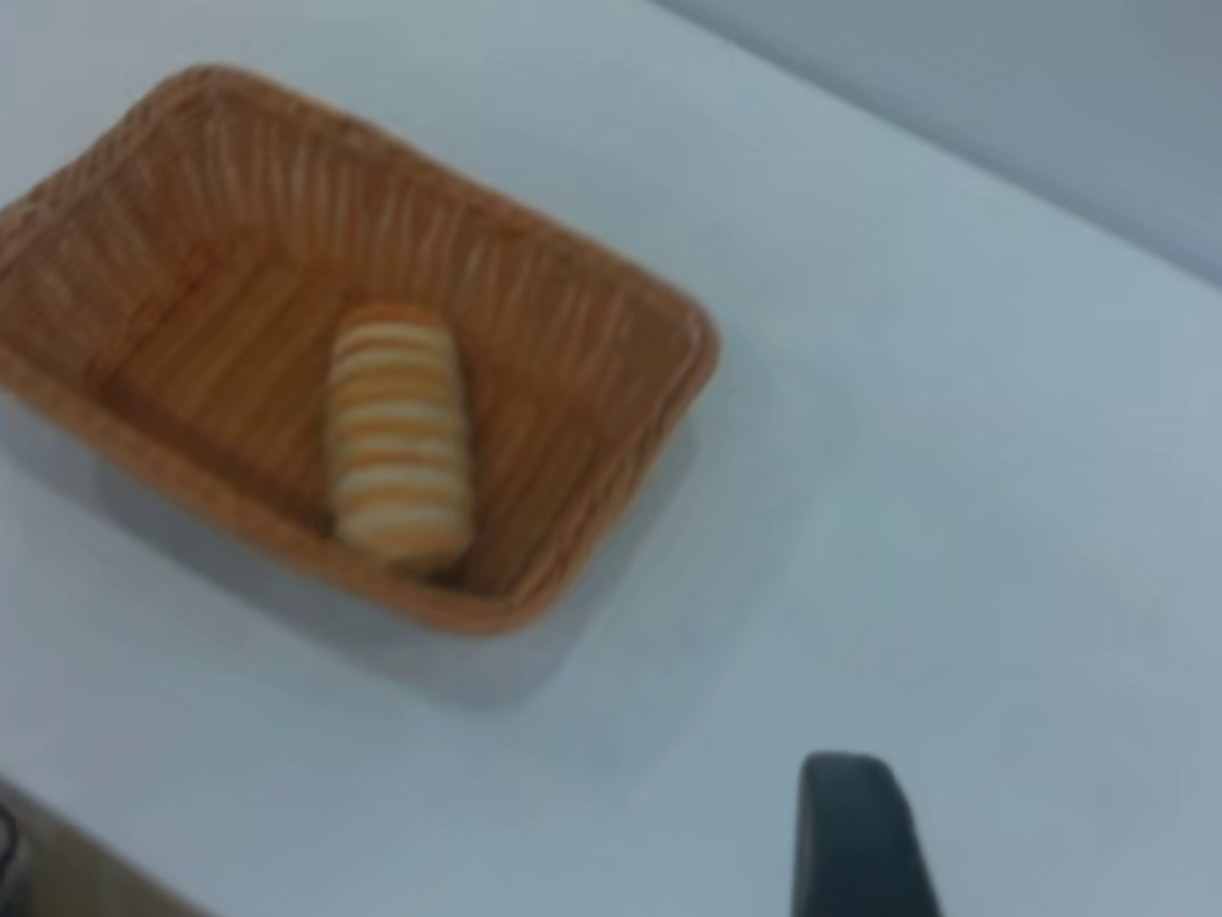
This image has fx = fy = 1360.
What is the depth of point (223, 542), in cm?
63.2
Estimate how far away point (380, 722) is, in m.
0.600
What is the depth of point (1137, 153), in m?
0.741
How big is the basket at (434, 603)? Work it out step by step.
Actual size ≈ 29.8 cm
Opposite edges: (37, 188), (626, 502)
Apparent size = √((626 − 37)² + (502 − 188)²) = 667 px
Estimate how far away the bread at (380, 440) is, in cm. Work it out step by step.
Actual size ≈ 6.4 cm
Opposite edges: (326, 443), (467, 437)
Apparent size = √((467 − 326)² + (443 − 437)²) = 141 px
Depth = focal length × actual size ÷ apparent size = 1360 × 6.4 ÷ 141 = 61.7 cm
